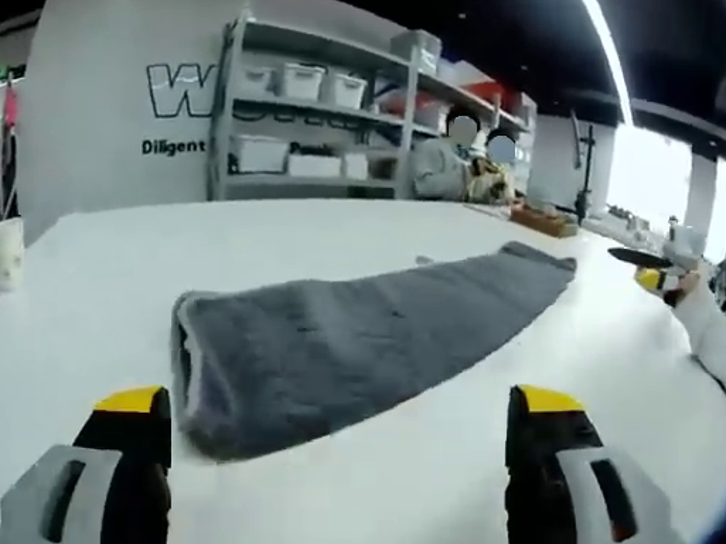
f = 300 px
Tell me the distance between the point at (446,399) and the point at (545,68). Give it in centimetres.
499.6
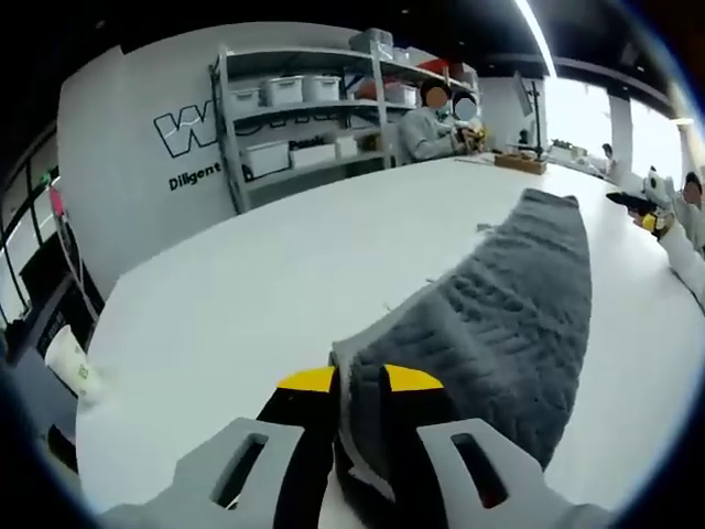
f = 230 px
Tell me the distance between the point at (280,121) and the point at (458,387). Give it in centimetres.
259.9
